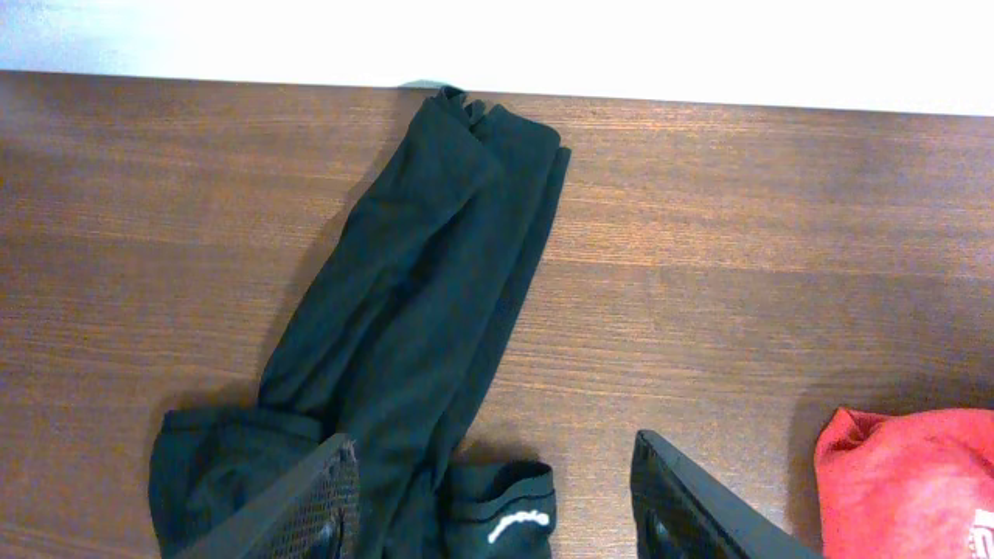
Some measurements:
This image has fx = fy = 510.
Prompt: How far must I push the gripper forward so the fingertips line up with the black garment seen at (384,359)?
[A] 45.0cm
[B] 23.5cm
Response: B

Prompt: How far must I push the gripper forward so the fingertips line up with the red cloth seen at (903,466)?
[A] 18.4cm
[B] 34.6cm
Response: A

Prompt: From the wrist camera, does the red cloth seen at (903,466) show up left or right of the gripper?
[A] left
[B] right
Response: B

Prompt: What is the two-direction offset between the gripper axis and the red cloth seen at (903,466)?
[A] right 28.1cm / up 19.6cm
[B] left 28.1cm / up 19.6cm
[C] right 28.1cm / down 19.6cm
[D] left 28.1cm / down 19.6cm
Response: C

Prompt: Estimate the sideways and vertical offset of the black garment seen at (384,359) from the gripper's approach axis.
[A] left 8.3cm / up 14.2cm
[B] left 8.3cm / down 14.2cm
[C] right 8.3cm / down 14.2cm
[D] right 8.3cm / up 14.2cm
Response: B

